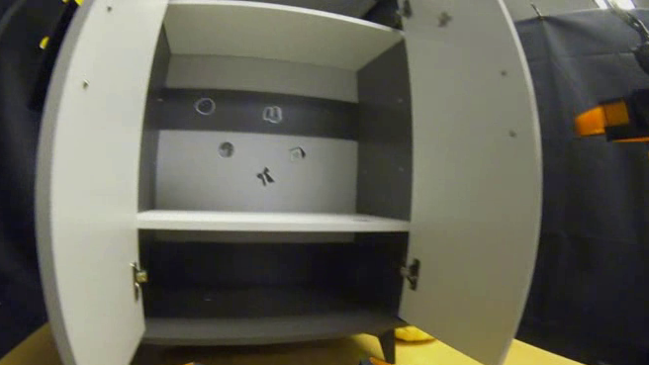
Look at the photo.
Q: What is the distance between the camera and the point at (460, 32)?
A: 0.434 m.
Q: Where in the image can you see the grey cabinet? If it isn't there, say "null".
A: (270, 184)
